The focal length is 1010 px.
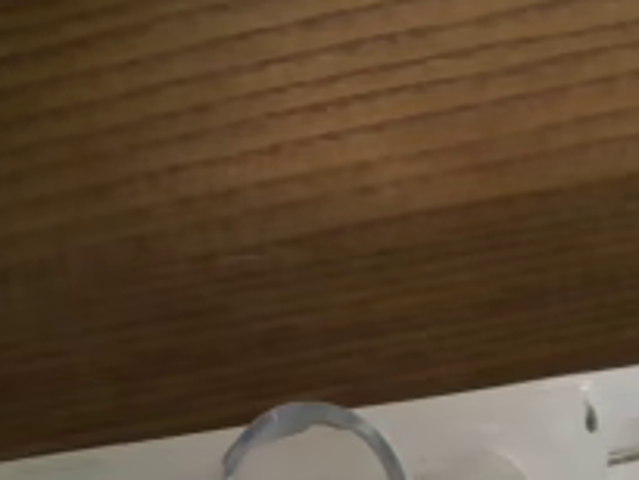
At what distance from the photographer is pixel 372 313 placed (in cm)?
22.5

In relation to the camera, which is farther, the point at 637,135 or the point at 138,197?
the point at 637,135

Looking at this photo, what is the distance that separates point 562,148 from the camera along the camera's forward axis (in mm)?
246

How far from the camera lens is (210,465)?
12.2 cm

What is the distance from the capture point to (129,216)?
228 millimetres

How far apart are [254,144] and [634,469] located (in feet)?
0.434

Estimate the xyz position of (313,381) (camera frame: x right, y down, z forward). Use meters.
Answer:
(-0.001, 0.031, 0.217)

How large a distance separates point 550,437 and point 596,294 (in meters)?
0.110

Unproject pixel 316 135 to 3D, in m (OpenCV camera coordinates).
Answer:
(-0.001, -0.024, 0.240)

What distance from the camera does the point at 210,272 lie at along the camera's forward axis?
22.5 cm

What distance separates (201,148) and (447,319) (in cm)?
6.9

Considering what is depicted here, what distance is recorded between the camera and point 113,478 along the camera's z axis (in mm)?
121

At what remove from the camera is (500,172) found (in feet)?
0.792

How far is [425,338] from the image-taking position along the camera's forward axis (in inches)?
8.81

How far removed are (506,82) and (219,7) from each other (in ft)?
0.237

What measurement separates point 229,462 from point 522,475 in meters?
0.037

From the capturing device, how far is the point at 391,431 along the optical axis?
0.415 feet

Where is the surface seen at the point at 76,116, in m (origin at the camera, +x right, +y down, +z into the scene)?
(-0.056, -0.028, 0.235)

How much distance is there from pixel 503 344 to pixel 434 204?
1.43 inches
